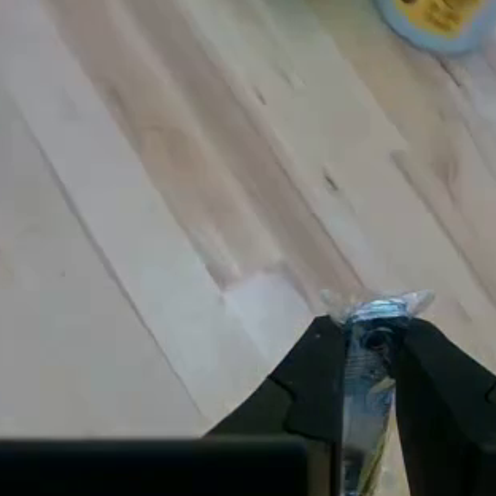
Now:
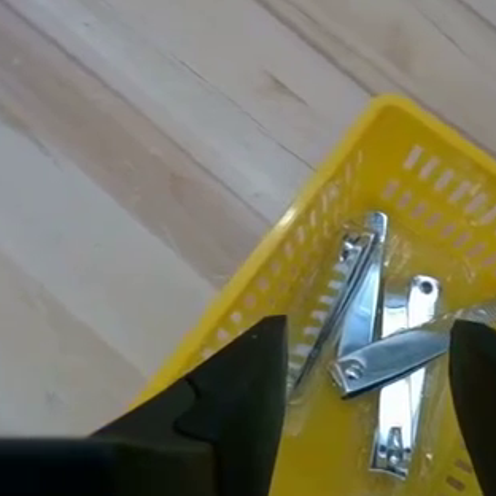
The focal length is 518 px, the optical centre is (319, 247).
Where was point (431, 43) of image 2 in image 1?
out of view
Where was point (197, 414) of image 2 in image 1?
on the gripper
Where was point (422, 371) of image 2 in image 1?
out of view
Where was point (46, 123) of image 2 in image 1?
[316, 292]
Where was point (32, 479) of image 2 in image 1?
on the gripper
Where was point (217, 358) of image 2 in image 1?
on the gripper
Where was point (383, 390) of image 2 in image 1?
out of view
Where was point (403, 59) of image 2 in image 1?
out of view
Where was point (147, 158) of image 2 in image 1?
hidden
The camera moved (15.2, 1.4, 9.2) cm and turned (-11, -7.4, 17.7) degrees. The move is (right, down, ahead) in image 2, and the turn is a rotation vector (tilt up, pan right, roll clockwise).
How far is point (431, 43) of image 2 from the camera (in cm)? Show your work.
In image 1: out of view, so can't triangulate
Depth by eye ≈ 24.7 cm
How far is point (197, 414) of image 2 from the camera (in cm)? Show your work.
In image 1: it moves with the camera, so can't triangulate
Depth by eye ≈ 6.4 cm
